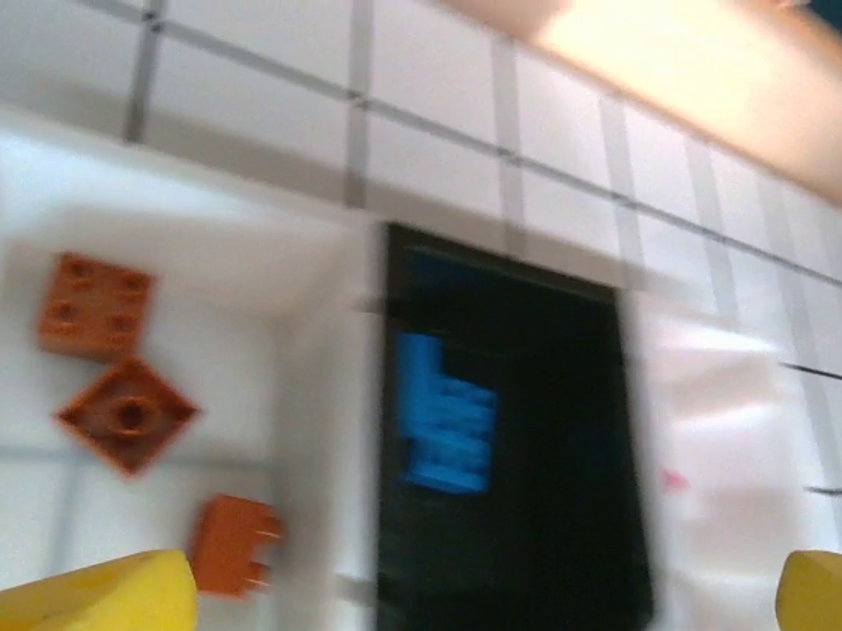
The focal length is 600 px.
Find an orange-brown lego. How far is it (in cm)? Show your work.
Position in the image: (128, 416)
Opposite edges: (93, 450), (159, 378)
Apparent size = √((159 − 93)² + (450 − 378)²) = 98 px
Actual size ≈ 3.1 cm
Distance = focal length × actual size / apparent size = 600 × 3.1 / 98 = 19.0 cm
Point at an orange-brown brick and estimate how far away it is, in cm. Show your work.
Position in the image: (235, 526)
Opposite edges: (224, 594), (247, 499)
Apparent size = √((247 − 224)² + (594 − 499)²) = 98 px
Actual size ≈ 3.0 cm
Distance = focal length × actual size / apparent size = 600 × 3.0 / 98 = 18.4 cm
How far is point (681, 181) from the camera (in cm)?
47.0
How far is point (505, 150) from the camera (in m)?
0.371
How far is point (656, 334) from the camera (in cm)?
29.5
